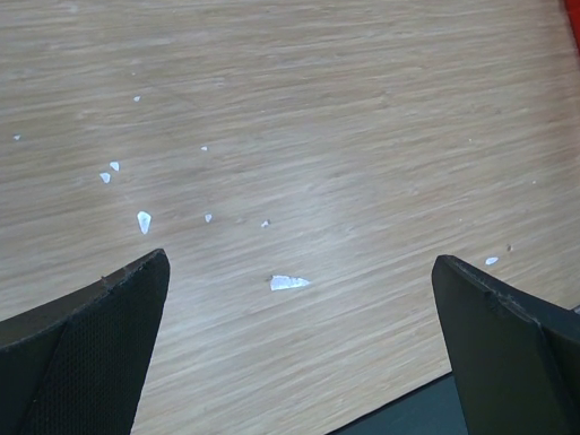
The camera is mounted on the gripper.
- Distance of the spot at x=442, y=409 from the lens?
[A] 27.3 centimeters
[B] 43.6 centimeters
- B
- what depth is the spot at x=309, y=115 at
[A] 80.5 centimeters
[B] 37.6 centimeters
- B
- How far is the spot at x=476, y=294 to the spot at x=433, y=318?
[A] 34.4 centimeters
[B] 16.0 centimeters
[C] 23.5 centimeters
- A
- Quick one: depth of the spot at x=433, y=318?
[A] 43.2 centimeters
[B] 28.3 centimeters
[C] 18.6 centimeters
- A
- The spot at x=434, y=154 or the spot at x=563, y=322: which one is farther away from the camera?
[A] the spot at x=563, y=322
[B] the spot at x=434, y=154
- B
- Depth estimate for the spot at x=2, y=298, please.
[A] 30.3 centimeters
[B] 20.3 centimeters
- A
